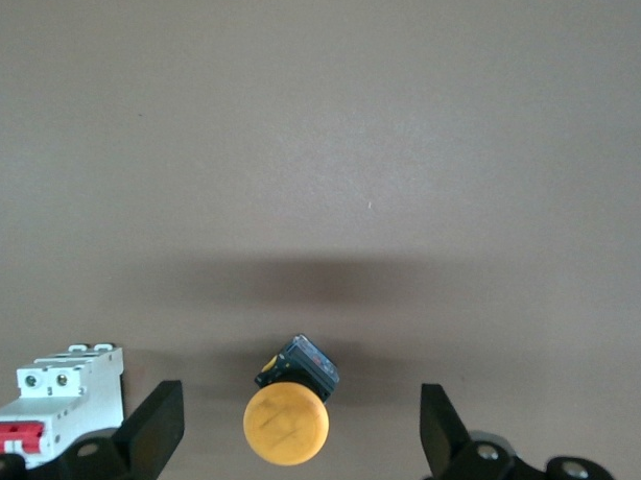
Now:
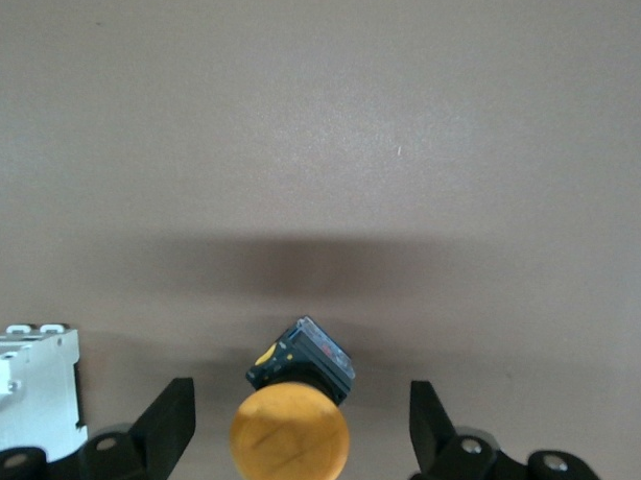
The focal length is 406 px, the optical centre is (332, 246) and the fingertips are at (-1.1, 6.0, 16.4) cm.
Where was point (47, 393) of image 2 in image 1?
[102, 397]
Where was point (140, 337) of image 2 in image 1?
[172, 352]
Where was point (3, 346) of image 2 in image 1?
[71, 361]
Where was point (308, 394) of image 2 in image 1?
[299, 389]
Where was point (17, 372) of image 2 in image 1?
[84, 380]
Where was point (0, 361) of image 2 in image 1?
[72, 372]
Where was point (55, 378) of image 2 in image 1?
[108, 386]
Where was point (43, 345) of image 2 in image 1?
[100, 360]
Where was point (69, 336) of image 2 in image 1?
[116, 353]
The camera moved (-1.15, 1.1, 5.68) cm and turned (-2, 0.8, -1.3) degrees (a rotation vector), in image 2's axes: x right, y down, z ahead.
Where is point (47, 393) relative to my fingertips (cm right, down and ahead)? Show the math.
Same point in image 1: (102, 397)
Lens distortion: small
Without the rotation = (102, 397) rotated by (2, -0.8, 1.3) degrees = (94, 377)
Disparity in x = 94 - 47 = 47 px
Pixels from centre = 94 - 332 = -238 px
Depth = (focal length * move right - pixels from centre * move ahead) / disparity = (406 * (-1.15) - (-238) * 5.68) / 47 = (-466.9 - (-1351.84)) / 47 = 884.94 / 47 = 18.8 cm
Right of the camera: about -13.4 cm
Down from the camera: about 6.9 cm
From the fingertips = (right, down, depth) - fingertips = (-13.4, 6.9, 18.8) - (-1.1, 6.0, 16.4) = (-12.3, 0.9, 2.4) cm
If I closed now, would that point be between the fingertips? no
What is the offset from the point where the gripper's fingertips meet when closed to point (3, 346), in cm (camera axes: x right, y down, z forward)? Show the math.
Same point in image 1: (71, 361)
Lens distortion: small
Without the rotation = (71, 361) rotated by (2, -0.8, 1.3) degrees = (63, 341)
Disparity in x = 63 - 3 = 60 px
Pixels from centre = 63 - 332 = -269 px
Depth = (focal length * move right - pixels from centre * move ahead) / disparity = (406 * (-1.15) - (-269) * 5.68) / 60 = (-466.9 - (-1527.92)) / 60 = 1061.02 / 60 = 17.7 cm
Right of the camera: about -14.5 cm
Down from the camera: about 4.4 cm
From the fingertips = (right, down, depth) - fingertips = (-14.5, 4.4, 17.7) - (-1.1, 6.0, 16.4) = (-13.4, -1.6, 1.3) cm
If I closed now, would that point be between the fingertips? no
